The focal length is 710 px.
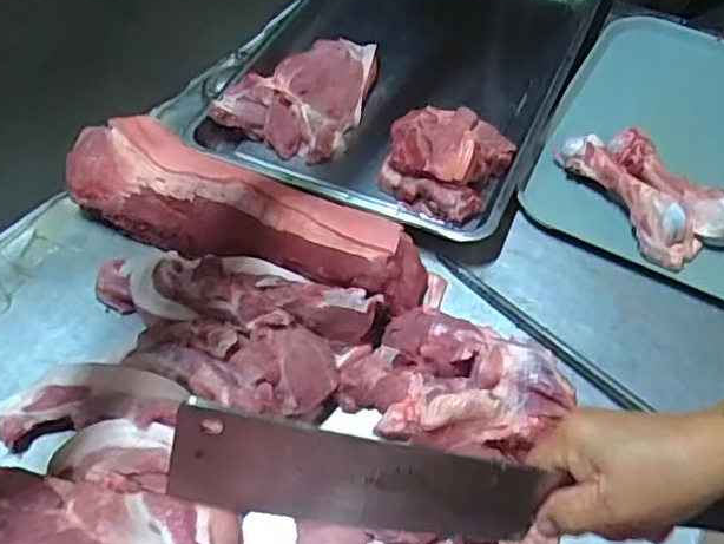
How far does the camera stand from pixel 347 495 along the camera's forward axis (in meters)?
0.427

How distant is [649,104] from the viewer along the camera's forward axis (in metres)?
0.989

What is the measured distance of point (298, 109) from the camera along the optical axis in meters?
0.853

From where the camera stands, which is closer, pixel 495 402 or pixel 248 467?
pixel 248 467

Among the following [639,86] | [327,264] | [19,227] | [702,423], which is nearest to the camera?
[702,423]

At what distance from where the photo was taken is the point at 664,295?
2.407 feet

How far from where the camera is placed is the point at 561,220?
30.95 inches

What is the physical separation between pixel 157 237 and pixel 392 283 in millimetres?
269

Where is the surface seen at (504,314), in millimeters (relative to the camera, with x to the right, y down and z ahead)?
(149, 44, 735)

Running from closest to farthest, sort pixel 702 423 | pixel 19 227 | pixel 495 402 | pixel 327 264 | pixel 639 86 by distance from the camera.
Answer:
pixel 702 423
pixel 495 402
pixel 327 264
pixel 19 227
pixel 639 86

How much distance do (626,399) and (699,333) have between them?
115 mm

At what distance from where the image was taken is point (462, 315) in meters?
0.749

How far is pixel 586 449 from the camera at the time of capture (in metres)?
0.397

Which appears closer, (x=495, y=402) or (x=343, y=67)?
(x=495, y=402)

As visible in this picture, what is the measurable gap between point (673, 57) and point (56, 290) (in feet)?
2.803

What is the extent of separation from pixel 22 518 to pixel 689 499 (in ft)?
1.547

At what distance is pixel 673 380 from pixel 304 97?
1.729ft

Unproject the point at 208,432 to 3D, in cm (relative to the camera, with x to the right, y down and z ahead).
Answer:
(-8.5, 8.8, 40.5)

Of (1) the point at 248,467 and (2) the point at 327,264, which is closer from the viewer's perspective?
(1) the point at 248,467

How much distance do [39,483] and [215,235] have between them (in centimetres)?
27.8

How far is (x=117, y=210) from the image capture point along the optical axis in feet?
2.549

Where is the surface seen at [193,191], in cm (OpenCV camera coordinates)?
(-17.6, -8.5, 75.8)

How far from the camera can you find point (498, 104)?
93.6 cm
